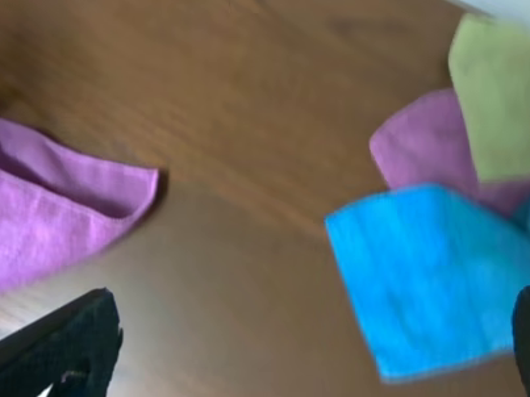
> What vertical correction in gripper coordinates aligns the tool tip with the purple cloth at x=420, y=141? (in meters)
0.100 down
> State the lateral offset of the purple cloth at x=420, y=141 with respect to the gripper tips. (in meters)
0.119 to the right
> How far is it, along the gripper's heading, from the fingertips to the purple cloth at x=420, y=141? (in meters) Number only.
0.363
